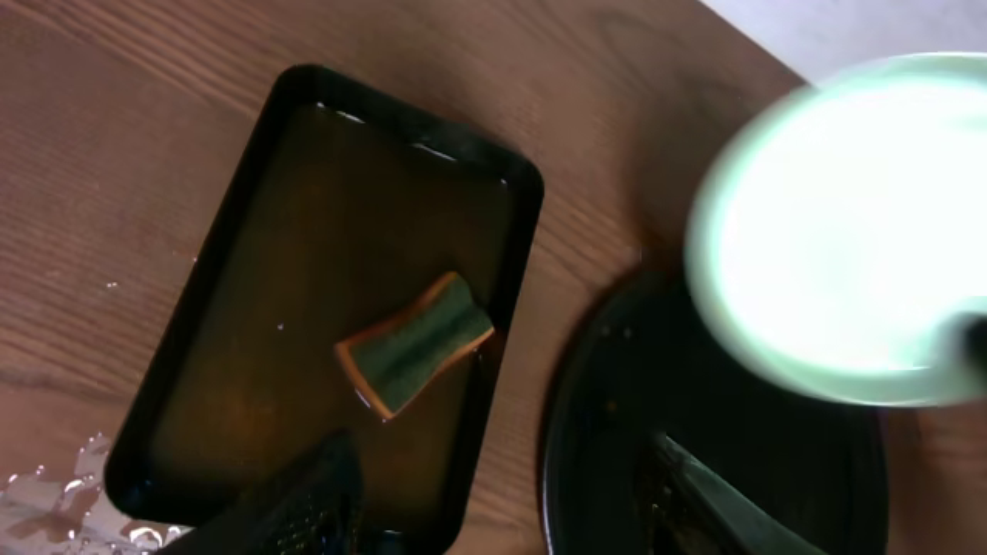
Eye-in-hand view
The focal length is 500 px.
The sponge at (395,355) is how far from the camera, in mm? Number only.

319

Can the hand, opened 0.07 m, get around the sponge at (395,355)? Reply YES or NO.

YES

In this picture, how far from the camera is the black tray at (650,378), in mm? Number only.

408

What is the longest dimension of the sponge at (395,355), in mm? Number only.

94

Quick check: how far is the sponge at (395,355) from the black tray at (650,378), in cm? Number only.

21.1

